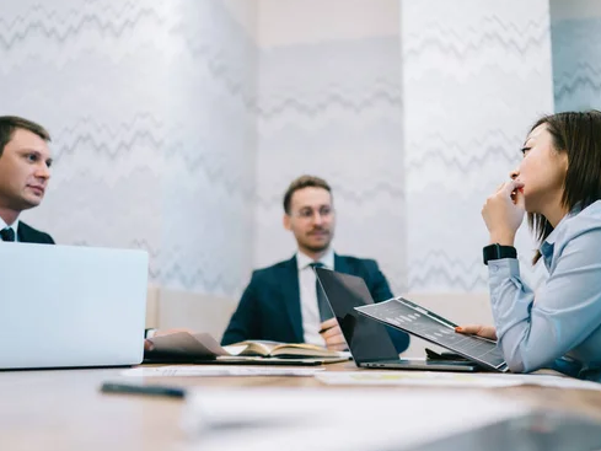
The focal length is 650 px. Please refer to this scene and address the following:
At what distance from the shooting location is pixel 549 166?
139 centimetres

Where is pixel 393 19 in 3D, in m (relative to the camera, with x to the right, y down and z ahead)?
(0.51, -1.12, 3.54)

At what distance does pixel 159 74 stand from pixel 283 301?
1.10 m

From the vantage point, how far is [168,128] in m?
2.75

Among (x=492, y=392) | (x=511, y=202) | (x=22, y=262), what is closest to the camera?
(x=492, y=392)

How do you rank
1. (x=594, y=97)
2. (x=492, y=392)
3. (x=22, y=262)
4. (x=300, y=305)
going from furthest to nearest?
(x=594, y=97) > (x=300, y=305) > (x=22, y=262) > (x=492, y=392)

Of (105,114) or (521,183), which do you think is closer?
(521,183)

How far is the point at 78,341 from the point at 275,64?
2.83 m

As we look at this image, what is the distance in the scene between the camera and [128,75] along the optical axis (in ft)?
9.22

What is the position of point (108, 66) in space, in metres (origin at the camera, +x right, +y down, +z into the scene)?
(-0.84, -0.70, 2.84)

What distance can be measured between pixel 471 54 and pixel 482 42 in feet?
0.24

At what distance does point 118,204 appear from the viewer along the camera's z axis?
108 inches

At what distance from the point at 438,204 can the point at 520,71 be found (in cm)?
70

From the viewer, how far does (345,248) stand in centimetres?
344

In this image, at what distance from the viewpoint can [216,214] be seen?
125 inches

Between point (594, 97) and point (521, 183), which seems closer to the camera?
point (521, 183)

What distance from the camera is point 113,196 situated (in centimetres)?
276

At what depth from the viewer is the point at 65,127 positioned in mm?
2851

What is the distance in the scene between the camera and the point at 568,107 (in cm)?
324

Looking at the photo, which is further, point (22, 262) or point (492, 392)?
point (22, 262)

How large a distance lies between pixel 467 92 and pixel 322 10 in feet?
3.63

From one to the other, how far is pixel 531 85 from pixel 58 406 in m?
2.77

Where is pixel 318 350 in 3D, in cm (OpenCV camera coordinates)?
(4, 29, 151)
